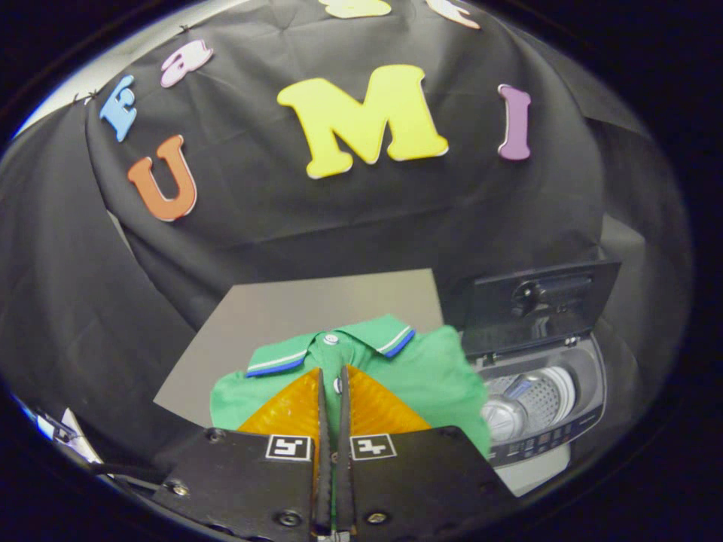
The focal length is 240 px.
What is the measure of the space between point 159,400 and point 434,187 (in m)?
0.778

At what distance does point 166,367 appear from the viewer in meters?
0.649

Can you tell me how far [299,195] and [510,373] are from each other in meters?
0.695

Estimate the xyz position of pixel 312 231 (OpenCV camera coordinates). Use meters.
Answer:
(-0.136, -0.129, 0.672)

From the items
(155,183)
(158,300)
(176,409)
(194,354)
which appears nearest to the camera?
(176,409)

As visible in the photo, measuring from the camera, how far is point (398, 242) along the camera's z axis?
0.721m

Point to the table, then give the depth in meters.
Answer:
(300, 300), 0.368 meters

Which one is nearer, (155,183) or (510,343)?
(510,343)

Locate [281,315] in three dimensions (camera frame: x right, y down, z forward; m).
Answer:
(-0.119, 0.076, 0.344)

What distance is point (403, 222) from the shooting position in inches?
26.42

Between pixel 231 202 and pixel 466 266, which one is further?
pixel 466 266

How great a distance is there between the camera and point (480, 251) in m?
0.769

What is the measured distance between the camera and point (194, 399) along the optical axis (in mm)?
202

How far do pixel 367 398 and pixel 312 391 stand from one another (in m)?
0.029

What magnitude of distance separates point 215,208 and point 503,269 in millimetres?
1027

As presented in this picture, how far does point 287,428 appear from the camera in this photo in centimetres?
7.3

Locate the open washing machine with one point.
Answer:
[538, 407]

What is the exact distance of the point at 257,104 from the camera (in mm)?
409

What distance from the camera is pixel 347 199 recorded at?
61.1cm

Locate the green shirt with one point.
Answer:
(435, 369)
